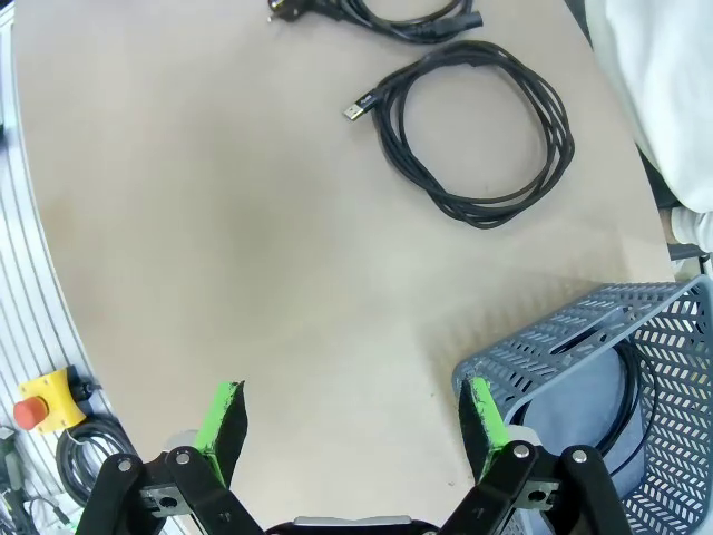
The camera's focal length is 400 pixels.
please estimate depth for pixel x=472, y=26
[A] 1.6 in [B] 3.1 in [C] 6.0 in [D] 11.7 in
[D] 11.7 in
Work out how far the small flat connector at x=355, y=110 is from pixel x=625, y=206.
[A] 23.7 in [B] 11.5 in [C] 48.5 in
[B] 11.5 in
What depth does the camera see the small flat connector at x=355, y=110 at?
[A] 6.4 in [B] 3.4 in [C] 12.0 in
[C] 12.0 in
